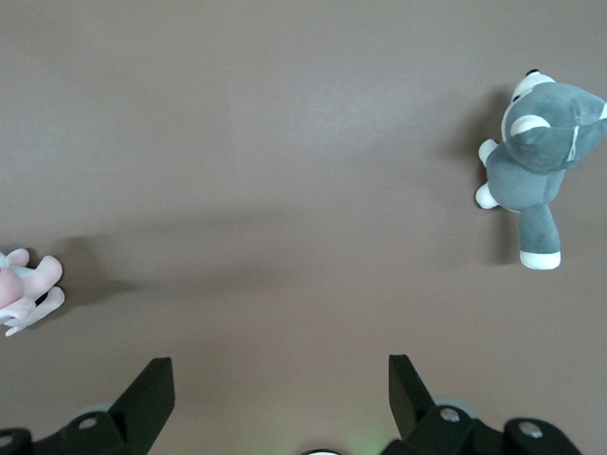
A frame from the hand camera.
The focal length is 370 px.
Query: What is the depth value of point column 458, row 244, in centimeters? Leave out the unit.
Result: 62.6
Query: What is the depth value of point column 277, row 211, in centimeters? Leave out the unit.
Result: 60.9
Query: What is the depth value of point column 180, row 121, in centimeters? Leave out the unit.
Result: 57.8
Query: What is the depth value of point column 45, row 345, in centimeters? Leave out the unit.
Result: 64.1
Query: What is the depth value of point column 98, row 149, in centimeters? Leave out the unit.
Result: 58.2
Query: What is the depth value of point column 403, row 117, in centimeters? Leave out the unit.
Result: 58.5
